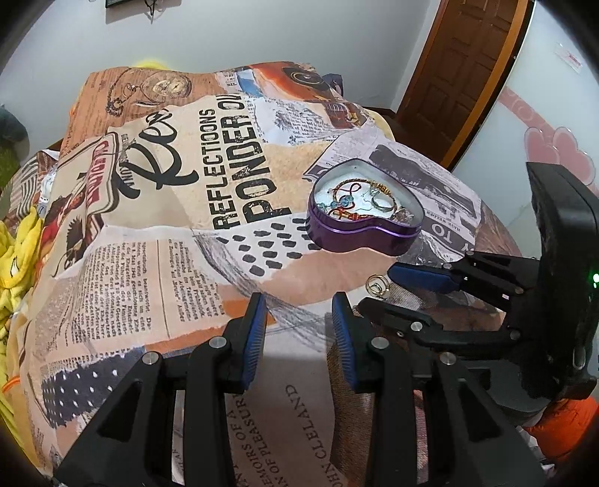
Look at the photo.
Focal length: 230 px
Of the spot at (381, 102) and the spot at (223, 287), the camera is farther from the spot at (381, 102).
Of the spot at (403, 68) and the spot at (207, 216), the camera is farther from the spot at (403, 68).
Of the spot at (364, 81) and the spot at (471, 133), the camera is farther from the spot at (364, 81).
The actual distance between the spot at (364, 81) and the spot at (207, 216) is close to 1942 millimetres.
From where the picture was taken, the spot at (282, 219) is about 200 millimetres away.
The segment joining the spot at (223, 287) and the spot at (282, 219) has a length of 84 millimetres.
The actual distance between the spot at (403, 68) and the spot at (471, 133) is close to 1208 millimetres.
